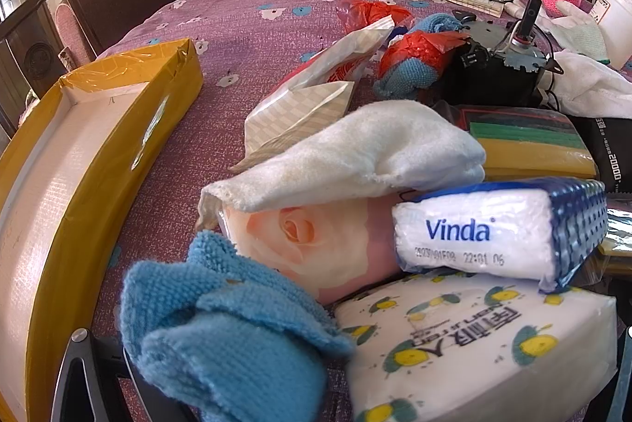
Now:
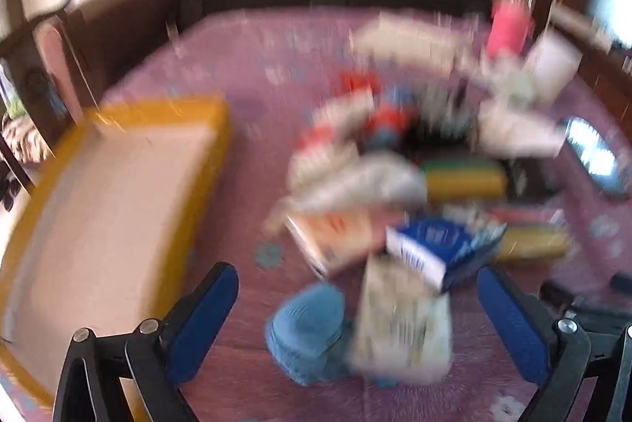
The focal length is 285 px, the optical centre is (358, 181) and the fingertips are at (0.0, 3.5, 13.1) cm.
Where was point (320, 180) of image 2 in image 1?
[278, 141]
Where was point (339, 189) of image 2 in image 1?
[301, 159]
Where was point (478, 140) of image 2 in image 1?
[551, 94]
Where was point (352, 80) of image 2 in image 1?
[369, 10]
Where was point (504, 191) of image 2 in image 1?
[597, 174]
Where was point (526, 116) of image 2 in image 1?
[612, 70]
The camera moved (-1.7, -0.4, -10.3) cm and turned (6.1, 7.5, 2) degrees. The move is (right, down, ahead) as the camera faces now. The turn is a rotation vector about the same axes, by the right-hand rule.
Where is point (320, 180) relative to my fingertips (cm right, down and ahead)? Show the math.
Same point in image 1: (278, 141)
Lens distortion: small
Without the rotation = (278, 141) rotated by (-6.1, -7.5, -2) degrees = (236, 174)
Disparity in x = 236 - 320 = -84 px
Pixels from centre = 236 - 358 = -122 px
Depth = (focal length · move right - pixels from centre · move ahead) / disparity = (285 · (-1.7) - (-122) · (-10.3)) / (-84) = (-484.5 - 1256.6) / (-84) = -1741.1 / (-84) = 20.7 cm
Right of the camera = (x - centre x) · depth / focal length = (320 - 358) · 20.7 / 285 = -2.8 cm
Down from the camera = (y - centre y) · depth / focal length = (180 - 181) · 20.7 / 285 = -0.1 cm
Offset = (right, down, depth) - fingertips = (-2.8, -0.1, 20.7) - (0.0, 3.5, 13.1) = (-2.8, -3.6, 7.6) cm
Between the fingers? no
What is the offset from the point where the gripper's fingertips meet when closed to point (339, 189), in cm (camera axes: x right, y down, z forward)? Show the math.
Same point in image 1: (301, 159)
Lens distortion: small
Without the rotation = (301, 159) rotated by (-6.1, -7.5, -2) degrees = (261, 192)
Disparity in x = 261 - 339 = -78 px
Pixels from centre = 261 - 358 = -97 px
Depth = (focal length · move right - pixels from centre · move ahead) / disparity = (285 · (-1.7) - (-97) · (-10.3)) / (-78) = (-484.5 - 999.1) / (-78) = -1483.6 / (-78) = 19.0 cm
Right of the camera = (x - centre x) · depth / focal length = (339 - 358) · 19.0 / 285 = -1.3 cm
Down from the camera = (y - centre y) · depth / focal length = (189 - 181) · 19.0 / 285 = 0.5 cm
Offset = (right, down, depth) - fingertips = (-1.3, 0.5, 19.0) - (0.0, 3.5, 13.1) = (-1.3, -3.0, 5.9) cm
Between the fingers? no
